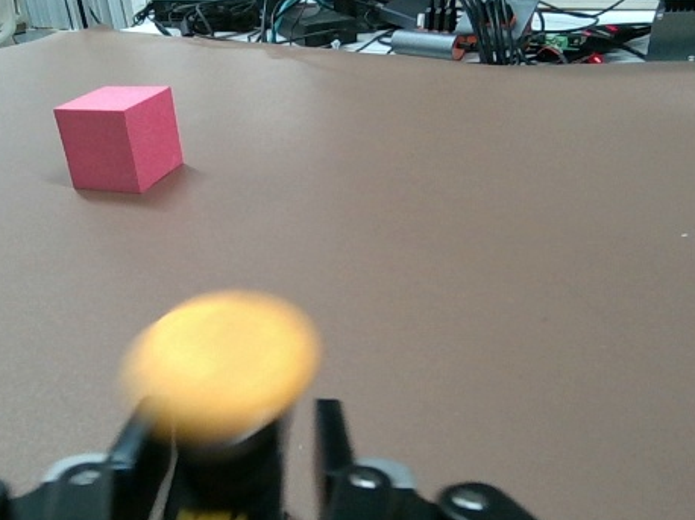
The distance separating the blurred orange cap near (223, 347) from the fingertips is 2.2 in.
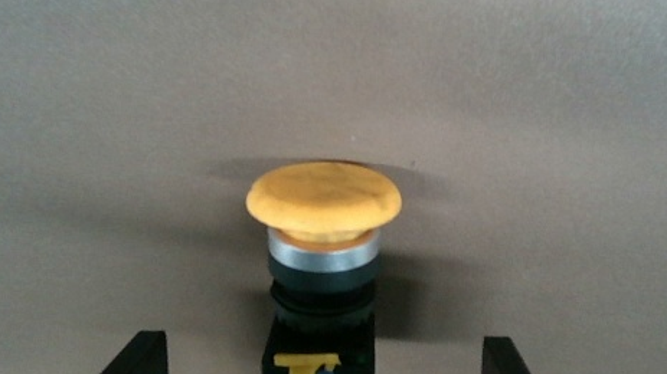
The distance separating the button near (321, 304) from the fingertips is 1.4 in.
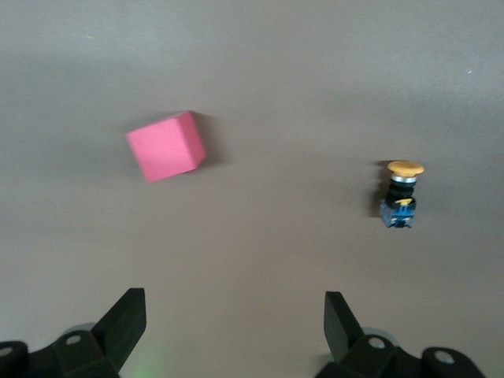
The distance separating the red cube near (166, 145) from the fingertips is 8.6 in.
